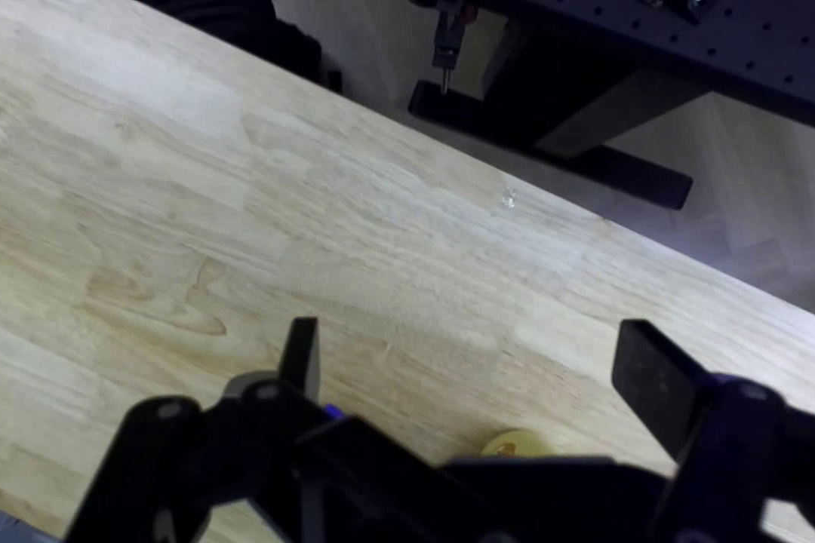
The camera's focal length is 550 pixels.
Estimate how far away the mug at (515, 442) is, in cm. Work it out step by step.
Real size: about 5.6 cm
Endpoints: (487, 442), (547, 442)
Size in the image = 547 - 487 = 60 px
Distance = focal length * real size / size in the image = 550 * 5.6 / 60 = 51.3 cm
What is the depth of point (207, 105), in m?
0.53
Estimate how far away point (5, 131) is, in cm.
54.2
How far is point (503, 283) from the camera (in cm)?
51.8
